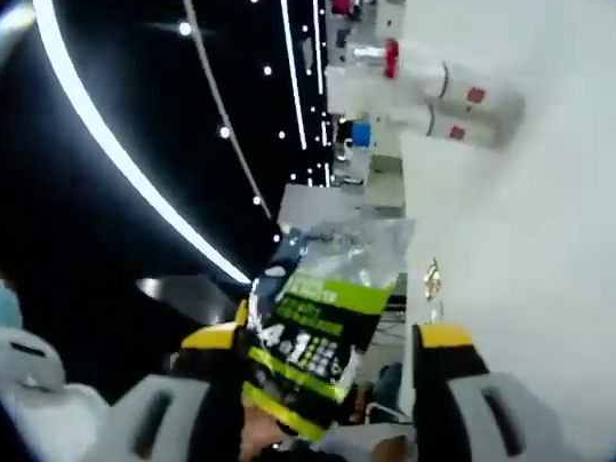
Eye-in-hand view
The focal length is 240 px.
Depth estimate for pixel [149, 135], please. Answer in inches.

77.3 inches.

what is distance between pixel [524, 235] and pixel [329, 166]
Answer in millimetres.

6032 millimetres.

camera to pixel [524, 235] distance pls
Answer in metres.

0.140 metres.

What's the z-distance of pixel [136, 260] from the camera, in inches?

78.4 inches.

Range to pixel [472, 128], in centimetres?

17.4 centimetres.

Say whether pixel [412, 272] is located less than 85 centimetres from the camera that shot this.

Yes.

